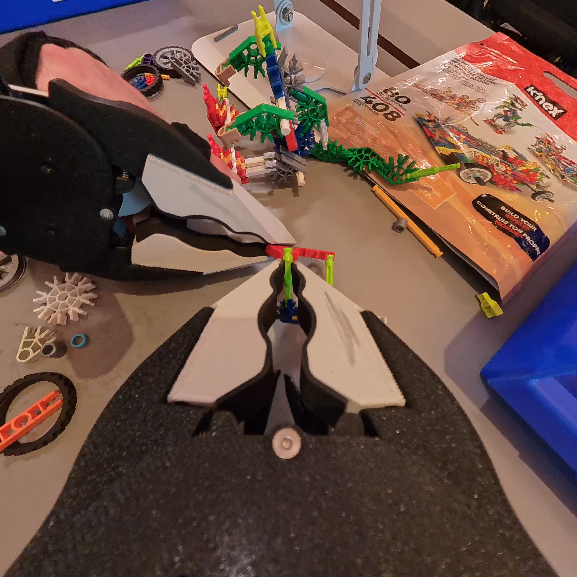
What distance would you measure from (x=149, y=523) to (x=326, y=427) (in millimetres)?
135

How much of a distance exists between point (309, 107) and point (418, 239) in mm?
141

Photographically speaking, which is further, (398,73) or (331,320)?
(398,73)

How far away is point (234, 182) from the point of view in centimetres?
13.3

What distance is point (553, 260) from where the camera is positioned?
0.216 metres

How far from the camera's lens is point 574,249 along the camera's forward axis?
0.222 meters

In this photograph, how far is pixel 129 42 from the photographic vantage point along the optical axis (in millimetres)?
286

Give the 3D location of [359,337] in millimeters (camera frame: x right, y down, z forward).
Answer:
(25, 17, 83)

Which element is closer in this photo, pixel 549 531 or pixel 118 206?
pixel 118 206

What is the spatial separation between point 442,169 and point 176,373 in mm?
226

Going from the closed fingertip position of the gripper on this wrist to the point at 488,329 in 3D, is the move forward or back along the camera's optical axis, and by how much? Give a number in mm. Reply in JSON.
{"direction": "forward", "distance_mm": 37}

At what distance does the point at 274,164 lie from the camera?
196 millimetres

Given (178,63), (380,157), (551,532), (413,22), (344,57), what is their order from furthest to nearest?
(413,22), (344,57), (178,63), (380,157), (551,532)

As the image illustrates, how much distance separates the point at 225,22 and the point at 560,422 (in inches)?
19.85

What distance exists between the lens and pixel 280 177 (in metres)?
0.230

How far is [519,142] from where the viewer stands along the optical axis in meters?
0.256

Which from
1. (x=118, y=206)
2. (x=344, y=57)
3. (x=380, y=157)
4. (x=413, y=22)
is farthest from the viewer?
(x=413, y=22)

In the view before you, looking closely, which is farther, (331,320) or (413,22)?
(413,22)

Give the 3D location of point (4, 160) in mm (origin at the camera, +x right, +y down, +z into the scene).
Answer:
(-108, -48, 92)

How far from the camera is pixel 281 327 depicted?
7.10 inches

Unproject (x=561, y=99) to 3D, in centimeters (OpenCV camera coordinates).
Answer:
(32.8, -22.7, 29.1)

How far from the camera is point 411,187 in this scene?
0.704 feet

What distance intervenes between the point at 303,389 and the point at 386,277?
15.1 centimetres

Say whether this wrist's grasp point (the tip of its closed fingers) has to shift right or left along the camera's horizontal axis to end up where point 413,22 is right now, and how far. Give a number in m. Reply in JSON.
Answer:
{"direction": "right", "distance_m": 0.176}

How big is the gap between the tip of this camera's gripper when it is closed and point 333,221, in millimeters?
88

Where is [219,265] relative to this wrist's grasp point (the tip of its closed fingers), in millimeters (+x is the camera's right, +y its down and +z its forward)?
(-46, -1, 8)

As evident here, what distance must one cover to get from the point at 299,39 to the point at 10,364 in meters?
0.432
